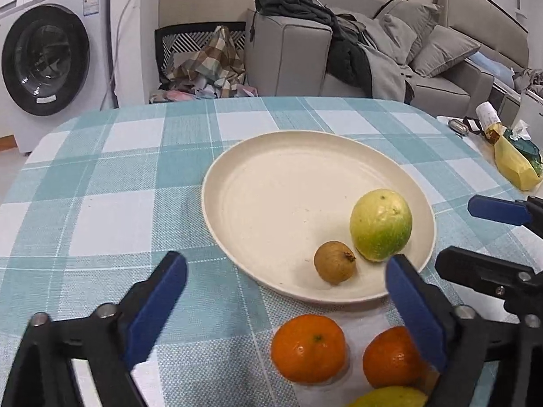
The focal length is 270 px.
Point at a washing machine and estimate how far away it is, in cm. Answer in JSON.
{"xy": [75, 62], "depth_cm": 66.2}
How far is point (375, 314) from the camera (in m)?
0.161
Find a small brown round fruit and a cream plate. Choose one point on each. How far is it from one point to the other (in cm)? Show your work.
Small brown round fruit: pixel (335, 262), depth ≈ 16.5 cm
Cream plate: pixel (279, 195), depth ≈ 23.8 cm
Gap in the image plane ≈ 5.5 cm
Depth gap = 23.8 - 16.5 = 7.3 cm
Straight-line distance = √(gap in the image plane² + depth gap²) = √(5.5² + 7.3²) = 9.1 cm
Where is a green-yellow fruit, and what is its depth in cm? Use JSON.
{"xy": [381, 218], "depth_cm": 17.6}
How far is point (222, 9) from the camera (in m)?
1.180
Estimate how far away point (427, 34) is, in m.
1.106
